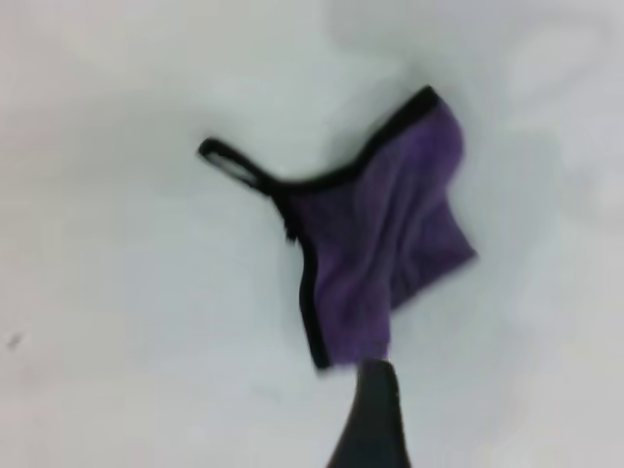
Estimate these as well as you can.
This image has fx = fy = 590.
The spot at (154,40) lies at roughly 29.2 cm from the camera.
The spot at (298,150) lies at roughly 30.7 cm from the camera.
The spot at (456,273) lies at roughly 32.7 cm from the camera.
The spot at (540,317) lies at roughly 33.4 cm from the camera.
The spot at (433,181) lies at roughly 30.4 cm from the camera.
